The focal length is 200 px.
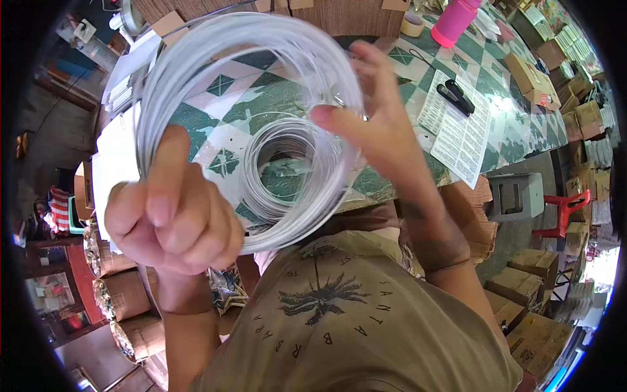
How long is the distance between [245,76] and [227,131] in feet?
0.53

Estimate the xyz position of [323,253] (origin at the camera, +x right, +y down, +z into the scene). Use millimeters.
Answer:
(8, 122, 385)

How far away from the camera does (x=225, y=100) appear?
0.43 meters

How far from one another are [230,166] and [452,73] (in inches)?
26.81

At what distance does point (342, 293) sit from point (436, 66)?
0.63 metres

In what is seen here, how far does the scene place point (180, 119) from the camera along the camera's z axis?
42.4 cm

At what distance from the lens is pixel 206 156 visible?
41.9 centimetres

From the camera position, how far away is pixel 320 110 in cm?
16.2

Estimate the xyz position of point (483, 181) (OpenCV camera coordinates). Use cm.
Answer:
(74.8, -4.5, 68.4)

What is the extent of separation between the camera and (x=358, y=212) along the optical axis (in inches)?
22.05

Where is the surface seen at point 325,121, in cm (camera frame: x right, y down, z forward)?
(0.5, -5.9, 16.2)

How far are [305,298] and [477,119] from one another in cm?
63.6

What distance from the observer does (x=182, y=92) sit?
0.42m

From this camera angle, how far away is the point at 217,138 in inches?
16.58

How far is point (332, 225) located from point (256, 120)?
34.6cm

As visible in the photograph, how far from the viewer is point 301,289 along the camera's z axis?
289 mm

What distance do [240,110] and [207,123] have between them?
0.09m

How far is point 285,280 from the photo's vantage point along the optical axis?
323 mm
